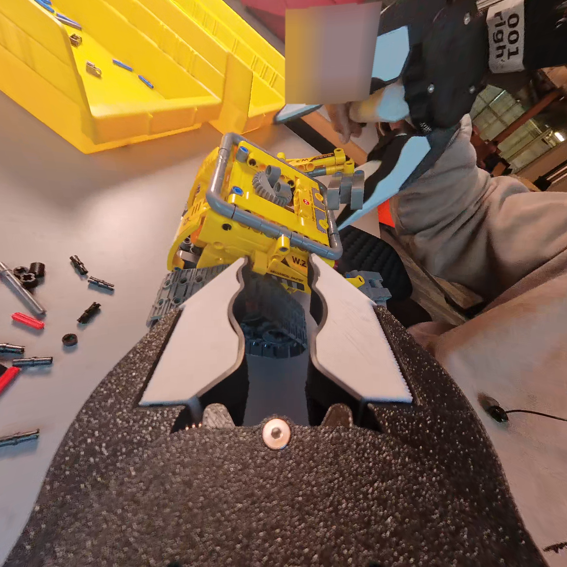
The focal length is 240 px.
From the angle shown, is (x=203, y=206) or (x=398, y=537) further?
(x=203, y=206)

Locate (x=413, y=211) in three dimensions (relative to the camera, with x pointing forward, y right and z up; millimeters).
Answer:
(349, 191, 106)

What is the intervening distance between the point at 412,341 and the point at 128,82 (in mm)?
464

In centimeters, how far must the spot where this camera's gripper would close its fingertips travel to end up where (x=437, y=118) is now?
16.7

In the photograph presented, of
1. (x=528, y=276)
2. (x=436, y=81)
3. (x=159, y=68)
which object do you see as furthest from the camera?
(x=159, y=68)

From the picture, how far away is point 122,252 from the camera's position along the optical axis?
20.4 cm

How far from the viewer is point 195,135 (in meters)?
0.351

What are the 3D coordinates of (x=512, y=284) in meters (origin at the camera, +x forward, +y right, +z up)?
(0.319, 0.308, -0.002)

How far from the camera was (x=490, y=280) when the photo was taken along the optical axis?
1.143 ft

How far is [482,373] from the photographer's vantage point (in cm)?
21.9

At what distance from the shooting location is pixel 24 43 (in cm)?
17.7

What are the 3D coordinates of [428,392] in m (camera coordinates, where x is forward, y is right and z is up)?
(0.065, 0.040, -0.030)

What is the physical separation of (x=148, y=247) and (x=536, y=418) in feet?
1.126

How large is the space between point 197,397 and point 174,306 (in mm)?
90

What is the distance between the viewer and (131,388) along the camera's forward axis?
6.5 centimetres

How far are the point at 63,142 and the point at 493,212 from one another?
1.708 feet

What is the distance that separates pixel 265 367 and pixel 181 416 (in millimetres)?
162

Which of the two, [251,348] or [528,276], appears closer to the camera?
[251,348]

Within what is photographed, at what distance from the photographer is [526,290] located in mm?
276

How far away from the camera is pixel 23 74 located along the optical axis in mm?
197

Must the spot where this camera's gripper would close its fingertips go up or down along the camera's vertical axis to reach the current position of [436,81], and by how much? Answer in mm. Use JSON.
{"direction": "up", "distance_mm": 131}

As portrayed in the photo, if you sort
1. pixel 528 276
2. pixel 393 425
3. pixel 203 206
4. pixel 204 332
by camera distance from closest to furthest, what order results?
pixel 393 425 < pixel 204 332 < pixel 203 206 < pixel 528 276

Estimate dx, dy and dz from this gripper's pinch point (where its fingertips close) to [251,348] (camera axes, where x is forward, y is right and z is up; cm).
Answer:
(2.6, -2.4, -6.3)

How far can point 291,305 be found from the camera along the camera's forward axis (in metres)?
0.165

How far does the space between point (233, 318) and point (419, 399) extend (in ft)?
0.209

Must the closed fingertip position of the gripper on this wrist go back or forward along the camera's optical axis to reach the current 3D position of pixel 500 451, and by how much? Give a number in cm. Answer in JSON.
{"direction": "forward", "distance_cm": 3.1}
